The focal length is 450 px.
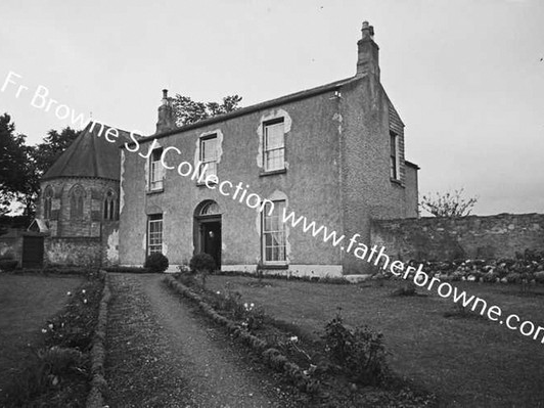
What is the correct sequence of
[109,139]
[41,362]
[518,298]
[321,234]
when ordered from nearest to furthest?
[41,362] → [518,298] → [321,234] → [109,139]

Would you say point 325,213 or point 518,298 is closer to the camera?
point 518,298

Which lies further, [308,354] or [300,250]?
[300,250]

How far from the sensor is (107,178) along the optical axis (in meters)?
33.6

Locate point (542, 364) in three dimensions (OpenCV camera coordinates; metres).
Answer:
(3.41, 2.02, 5.70)

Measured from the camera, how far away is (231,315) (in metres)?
8.61

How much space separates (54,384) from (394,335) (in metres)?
4.88

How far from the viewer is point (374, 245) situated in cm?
1661

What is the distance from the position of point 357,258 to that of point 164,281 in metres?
6.73

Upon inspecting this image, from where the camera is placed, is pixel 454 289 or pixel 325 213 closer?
pixel 454 289

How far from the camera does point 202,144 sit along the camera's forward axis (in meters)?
20.3

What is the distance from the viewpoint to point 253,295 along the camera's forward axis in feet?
37.5

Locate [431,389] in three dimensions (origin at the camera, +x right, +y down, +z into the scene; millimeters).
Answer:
(1802, 2097, 5114)

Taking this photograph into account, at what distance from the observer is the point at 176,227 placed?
20.6m

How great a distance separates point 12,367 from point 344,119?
502 inches

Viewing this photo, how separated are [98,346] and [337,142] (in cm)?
1118

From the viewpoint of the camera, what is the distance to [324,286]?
13.5m

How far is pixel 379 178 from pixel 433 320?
10245 mm

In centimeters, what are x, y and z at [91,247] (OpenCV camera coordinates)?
(-965, 235, 2405)

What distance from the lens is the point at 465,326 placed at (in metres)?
7.57

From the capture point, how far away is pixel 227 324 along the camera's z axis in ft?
25.8

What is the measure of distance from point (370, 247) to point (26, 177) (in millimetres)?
38782

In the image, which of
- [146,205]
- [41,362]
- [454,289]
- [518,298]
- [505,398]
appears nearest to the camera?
[505,398]
